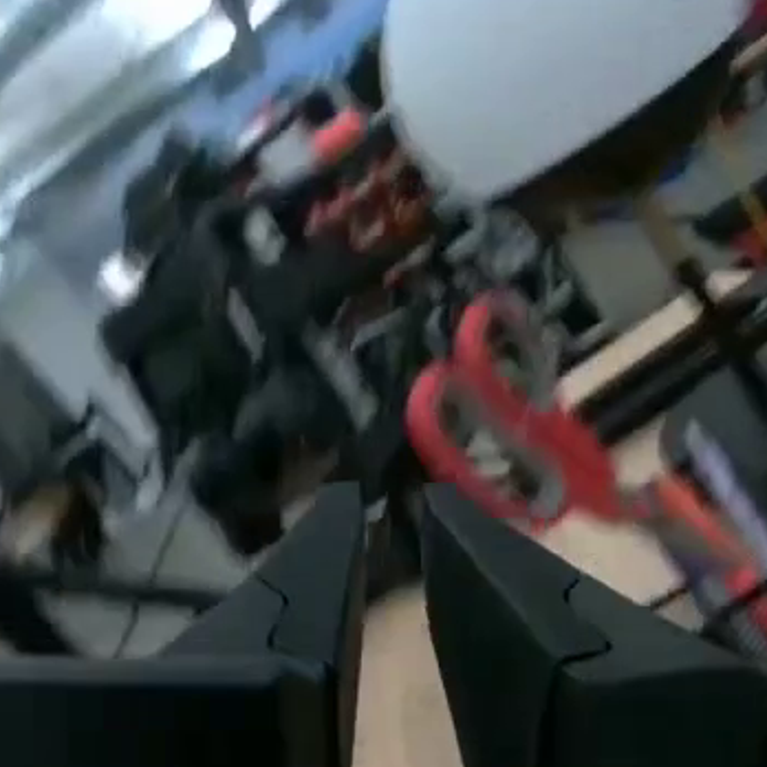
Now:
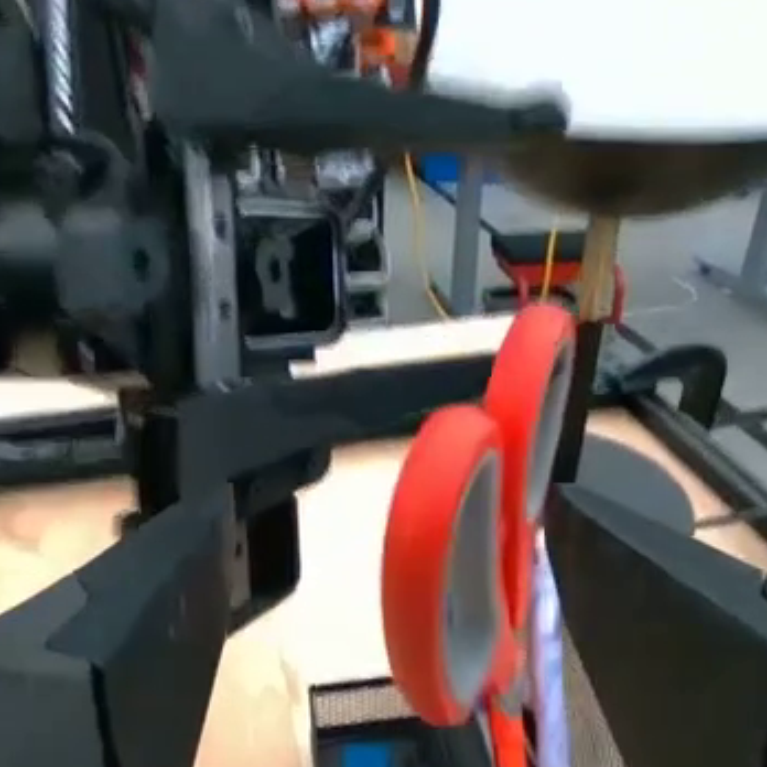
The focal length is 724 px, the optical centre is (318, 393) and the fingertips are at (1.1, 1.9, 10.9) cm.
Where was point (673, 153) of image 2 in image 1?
[628, 136]
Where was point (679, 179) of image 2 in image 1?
[656, 149]
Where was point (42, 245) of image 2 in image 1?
[260, 413]
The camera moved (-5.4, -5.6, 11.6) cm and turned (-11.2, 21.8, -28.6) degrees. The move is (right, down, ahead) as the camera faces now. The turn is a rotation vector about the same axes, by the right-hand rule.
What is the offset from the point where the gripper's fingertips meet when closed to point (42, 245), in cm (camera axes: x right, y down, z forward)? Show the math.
Same point in image 1: (260, 413)
Lens distortion: small
With the camera's turn undone = (260, 413) rotated by (11.2, -21.8, 28.6) degrees = (2, 160)
Parallax in y = 160 - 245 = -85 px
Pixels from centre = 160 - 393 = -233 px
Depth = (focal length * move down - pixels from centre * move ahead) / parallax = (724 * (-5.6) - (-233) * 11.6) / (-85) = (-4054.4 - (-2702.8)) / (-85) = -1351.6 / (-85) = 15.9 cm
Right of the camera = (x - centre x) * depth / focal length = (42 - 318) * 15.9 / 724 = -6.1 cm
Down from the camera = (y - centre y) * depth / focal length = (245 - 393) * 15.9 / 724 = -3.3 cm
Offset = (right, down, depth) - fingertips = (-6.1, -3.3, 15.9) - (1.1, 1.9, 10.9) = (-7.2, -5.2, 5.0) cm
If I closed now, would that point be between the fingertips? no
